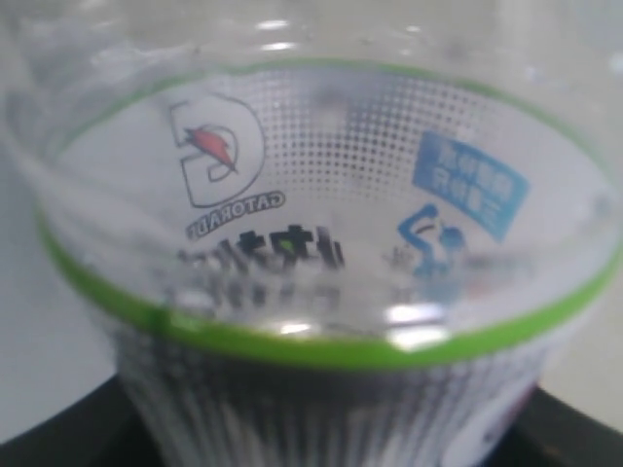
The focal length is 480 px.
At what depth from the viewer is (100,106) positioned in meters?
0.282

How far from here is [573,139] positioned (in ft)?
1.114

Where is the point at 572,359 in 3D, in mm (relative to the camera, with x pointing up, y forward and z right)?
(-67, 225, 122)

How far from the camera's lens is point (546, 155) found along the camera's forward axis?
1.062ft

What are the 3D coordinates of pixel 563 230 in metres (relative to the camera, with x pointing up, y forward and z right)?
(-0.009, 0.287, 0.150)

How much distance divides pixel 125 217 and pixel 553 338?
22.0cm

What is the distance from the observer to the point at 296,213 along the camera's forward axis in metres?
0.262

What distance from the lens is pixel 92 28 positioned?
32.0cm

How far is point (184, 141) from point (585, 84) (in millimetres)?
317

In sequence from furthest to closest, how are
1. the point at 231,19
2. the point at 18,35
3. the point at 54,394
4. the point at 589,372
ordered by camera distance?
1. the point at 231,19
2. the point at 18,35
3. the point at 589,372
4. the point at 54,394

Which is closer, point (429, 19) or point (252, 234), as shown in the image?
point (252, 234)

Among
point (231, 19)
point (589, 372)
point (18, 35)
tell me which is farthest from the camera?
point (231, 19)

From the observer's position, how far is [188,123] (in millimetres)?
286

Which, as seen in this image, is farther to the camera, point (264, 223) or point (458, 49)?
point (458, 49)

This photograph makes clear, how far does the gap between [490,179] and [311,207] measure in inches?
4.65

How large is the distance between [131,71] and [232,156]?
91 mm

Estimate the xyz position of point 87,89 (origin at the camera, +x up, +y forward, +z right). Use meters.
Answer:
(0.075, 0.290, -0.133)

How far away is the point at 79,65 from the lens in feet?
0.985

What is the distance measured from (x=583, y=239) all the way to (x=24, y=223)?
29.7 cm

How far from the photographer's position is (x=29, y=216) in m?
0.221

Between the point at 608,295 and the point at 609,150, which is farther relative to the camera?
the point at 609,150

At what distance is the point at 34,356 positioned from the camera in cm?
18.3

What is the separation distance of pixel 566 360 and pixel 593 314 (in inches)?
1.47
